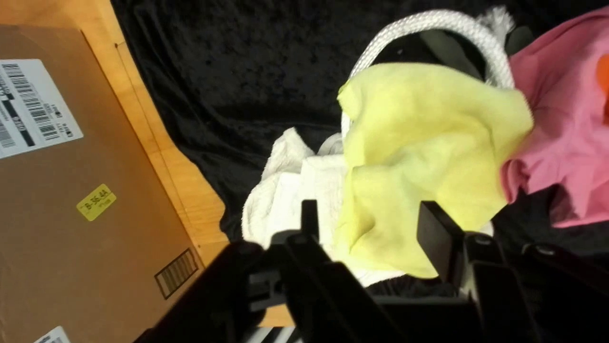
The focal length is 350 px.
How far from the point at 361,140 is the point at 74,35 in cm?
42.6

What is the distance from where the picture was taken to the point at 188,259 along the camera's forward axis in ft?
1.713

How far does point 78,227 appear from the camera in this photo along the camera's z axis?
1.268 ft

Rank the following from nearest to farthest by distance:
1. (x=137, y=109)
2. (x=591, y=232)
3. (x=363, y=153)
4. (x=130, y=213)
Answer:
(x=363, y=153)
(x=591, y=232)
(x=130, y=213)
(x=137, y=109)

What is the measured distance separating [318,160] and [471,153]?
0.148 meters

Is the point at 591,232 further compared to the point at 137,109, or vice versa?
the point at 137,109

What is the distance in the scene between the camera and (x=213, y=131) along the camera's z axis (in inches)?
17.99

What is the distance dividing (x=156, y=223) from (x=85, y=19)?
296 mm

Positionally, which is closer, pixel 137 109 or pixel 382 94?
pixel 382 94

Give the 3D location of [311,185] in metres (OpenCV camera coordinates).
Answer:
(0.006, 0.012, 0.368)

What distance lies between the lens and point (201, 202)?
1.676ft

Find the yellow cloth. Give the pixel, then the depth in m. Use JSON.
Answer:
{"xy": [418, 143], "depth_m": 0.274}

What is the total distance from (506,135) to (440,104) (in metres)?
0.052

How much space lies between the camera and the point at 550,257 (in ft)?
0.370

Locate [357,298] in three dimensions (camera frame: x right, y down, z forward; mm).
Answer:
(13, 31, 88)

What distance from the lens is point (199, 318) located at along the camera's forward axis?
86 millimetres

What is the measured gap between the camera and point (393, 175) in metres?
0.253

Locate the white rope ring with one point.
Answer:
[430, 20]

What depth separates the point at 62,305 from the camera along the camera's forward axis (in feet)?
1.143
